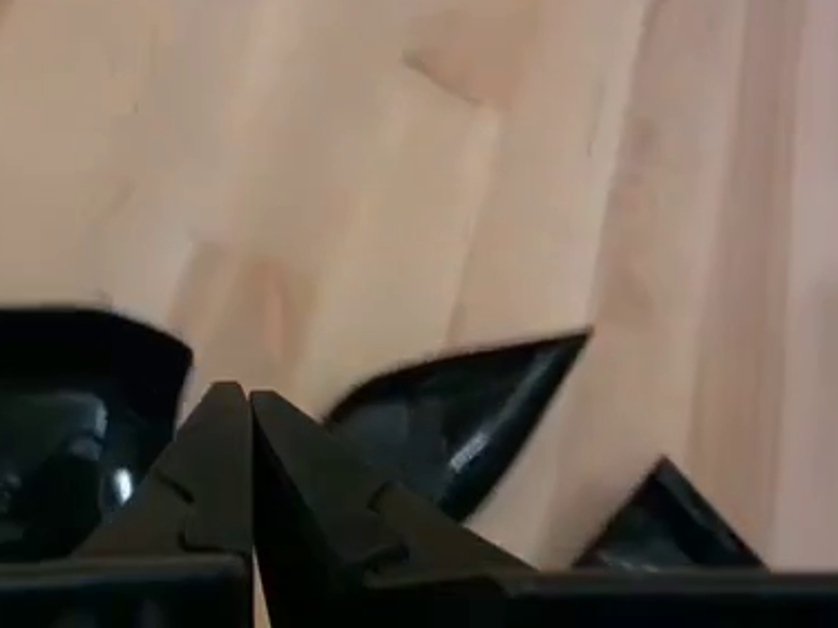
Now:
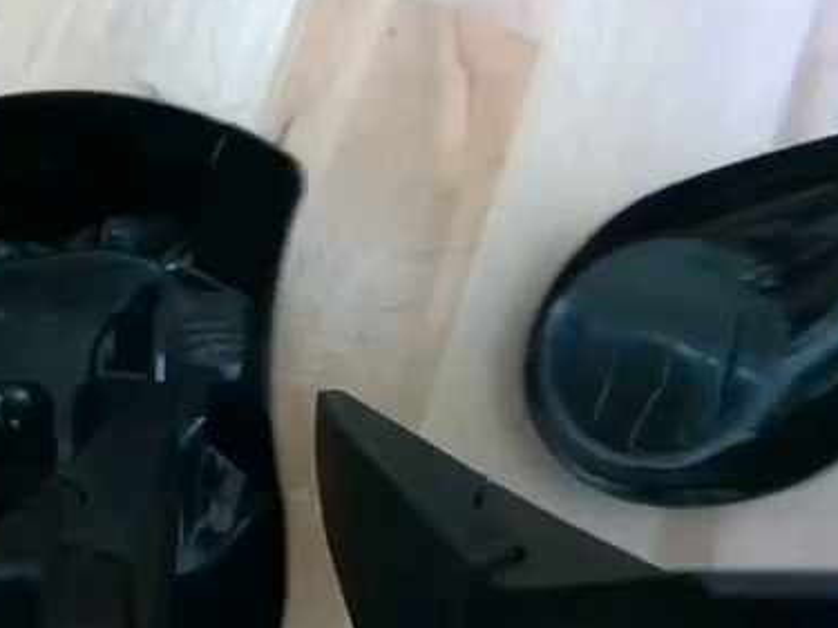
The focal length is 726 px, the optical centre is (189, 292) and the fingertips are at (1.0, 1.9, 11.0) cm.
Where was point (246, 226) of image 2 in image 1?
[156, 383]
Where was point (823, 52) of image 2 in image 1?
[466, 303]
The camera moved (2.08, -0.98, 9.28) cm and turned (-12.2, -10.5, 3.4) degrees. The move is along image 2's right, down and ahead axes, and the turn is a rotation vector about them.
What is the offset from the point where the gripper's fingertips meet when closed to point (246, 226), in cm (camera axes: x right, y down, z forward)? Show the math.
Match in image 1: (156, 383)
Lens distortion: small
Without the rotation = (156, 383) rotated by (12.2, 10.5, -3.4) degrees = (291, 225)
Disparity in x = 291 - 246 = 45 px
Pixels from centre = 291 - 189 = 102 px
Depth = (focal length × move right - pixels from centre × move ahead) / disparity = (726 × 2.08 - 102 × 9.28) / 45 = (1510.08 - 946.56) / 45 = 563.52 / 45 = 12.5 cm
Right of the camera = (x - centre x) × depth / focal length = (246 - 189) × 12.5 / 726 = 1.0 cm
Down from the camera = (y - centre y) × depth / focal length = (226 - 292) × 12.5 / 726 = -1.1 cm
Offset = (right, down, depth) - fingertips = (1.0, -1.1, 12.5) - (1.0, 1.9, 11.0) = (0.0, -3.0, 1.5) cm
Between the fingers? no
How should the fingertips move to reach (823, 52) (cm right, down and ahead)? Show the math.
Match in image 1: (466, 303)
Lens distortion: small
Without the rotation = (466, 303) rotated by (12.2, 10.5, -3.4) degrees = (637, 117)
Disparity in x = 637 - 823 = -186 px
Pixels from centre = 637 - 189 = 448 px
Depth = (focal length × move right - pixels from centre × move ahead) / disparity = (726 × 2.08 - 448 × 9.28) / (-186) = (1510.08 - 4157.44) / (-186) = -2647.36 / (-186) = 14.2 cm
Right of the camera ≈ 12.6 cm
Down from the camera ≈ -4.8 cm
Offset = (right, down, depth) - fingertips = (12.6, -4.8, 14.2) - (1.0, 1.9, 11.0) = (11.6, -6.7, 3.2) cm
Between the fingers? no
